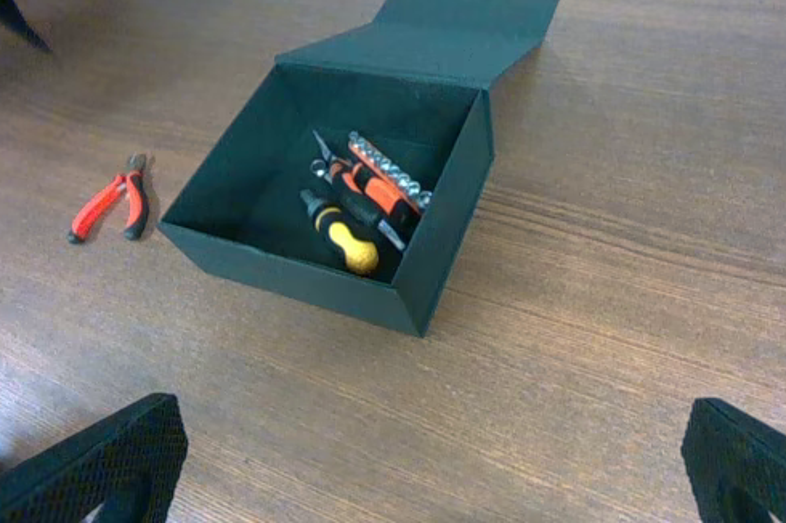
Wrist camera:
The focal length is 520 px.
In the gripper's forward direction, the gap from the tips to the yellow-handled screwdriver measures 319 millimetres.
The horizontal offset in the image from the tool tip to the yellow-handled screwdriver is 87 millimetres to the left.
